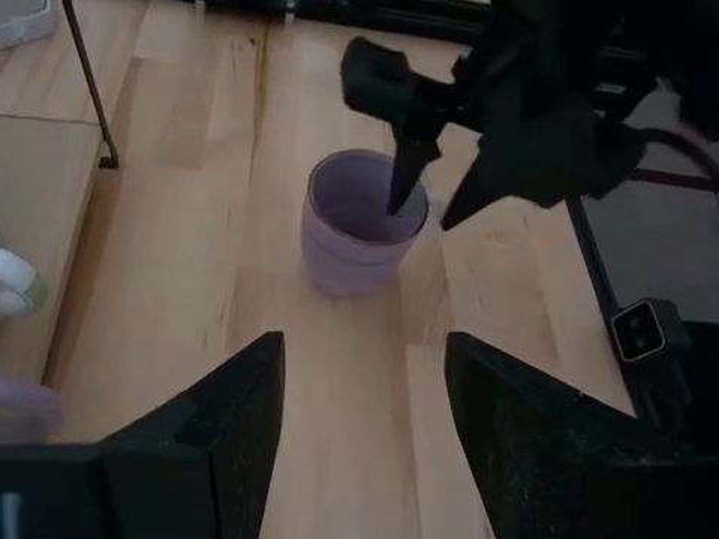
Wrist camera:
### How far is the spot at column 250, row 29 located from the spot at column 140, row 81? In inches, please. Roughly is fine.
Approx. 6 inches

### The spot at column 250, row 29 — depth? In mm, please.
Approx. 583 millimetres

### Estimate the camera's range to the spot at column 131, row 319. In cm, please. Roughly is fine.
Approx. 36 centimetres

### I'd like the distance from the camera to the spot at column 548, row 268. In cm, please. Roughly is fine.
Approx. 49 centimetres

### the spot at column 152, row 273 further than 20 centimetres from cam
Yes

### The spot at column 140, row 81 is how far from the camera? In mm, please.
Approx. 496 millimetres

